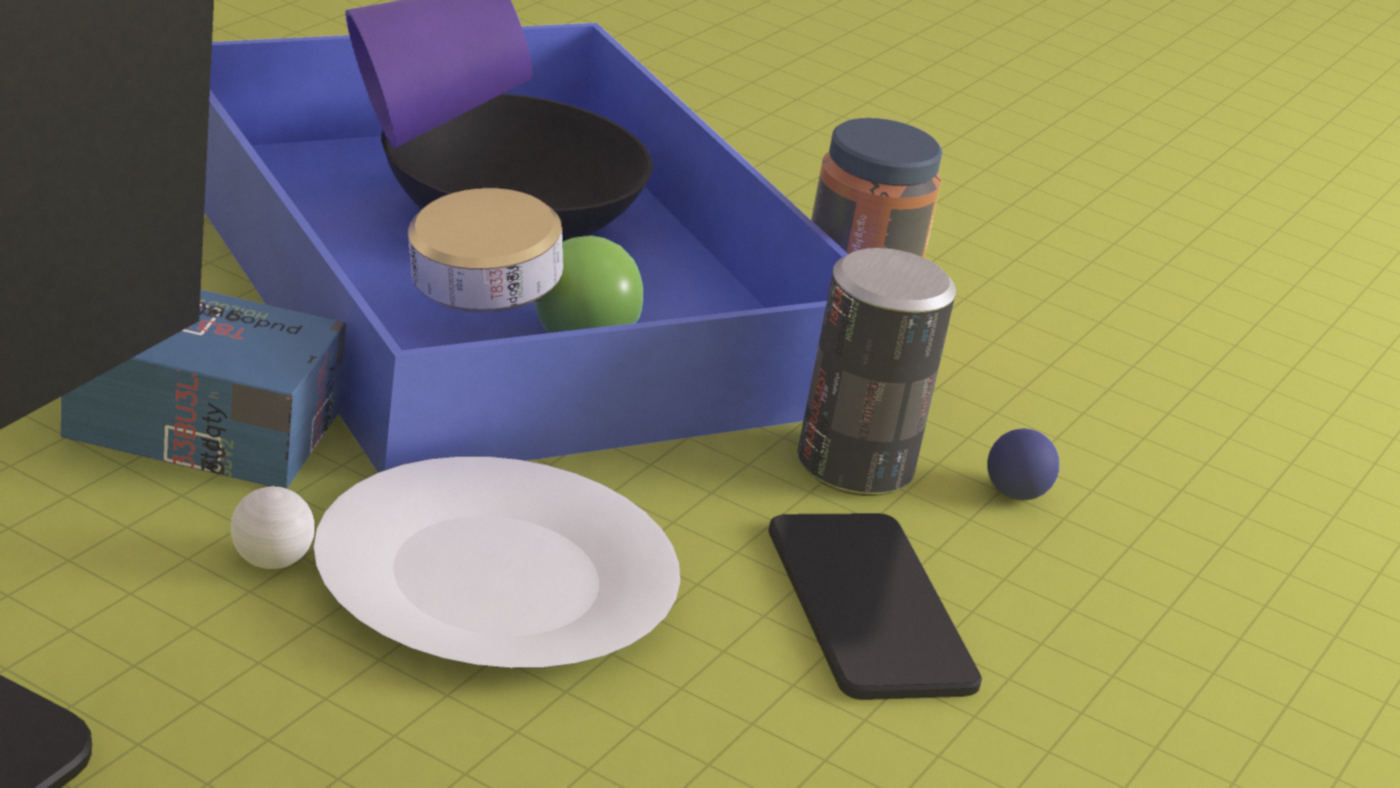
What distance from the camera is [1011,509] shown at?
129.4cm

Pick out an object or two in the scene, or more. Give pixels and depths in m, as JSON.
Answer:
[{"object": "plate", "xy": [497, 561], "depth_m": 1.172}, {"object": "phone", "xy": [873, 607], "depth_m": 1.178}]

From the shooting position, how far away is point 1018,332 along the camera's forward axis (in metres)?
1.478

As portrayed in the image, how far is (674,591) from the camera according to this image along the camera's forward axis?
115.2cm

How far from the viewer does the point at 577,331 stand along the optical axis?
1240 mm

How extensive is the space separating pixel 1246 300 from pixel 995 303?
18.4cm

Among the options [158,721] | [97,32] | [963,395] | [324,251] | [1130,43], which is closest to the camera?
[97,32]

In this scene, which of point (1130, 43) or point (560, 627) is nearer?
point (560, 627)

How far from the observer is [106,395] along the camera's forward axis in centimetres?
119.9

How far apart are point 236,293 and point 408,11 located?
0.654ft

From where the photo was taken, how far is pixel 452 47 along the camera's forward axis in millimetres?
1409

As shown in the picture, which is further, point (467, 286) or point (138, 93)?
point (467, 286)

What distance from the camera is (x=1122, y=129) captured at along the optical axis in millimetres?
1795

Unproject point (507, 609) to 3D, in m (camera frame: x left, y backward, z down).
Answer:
(0.093, -1.138, 0.104)

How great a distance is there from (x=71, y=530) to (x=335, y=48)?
48.8cm

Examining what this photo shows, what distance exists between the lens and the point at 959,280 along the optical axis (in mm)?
1530

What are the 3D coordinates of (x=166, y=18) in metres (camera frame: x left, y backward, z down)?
(0.225, -0.995, -0.159)

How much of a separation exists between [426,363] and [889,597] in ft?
0.863
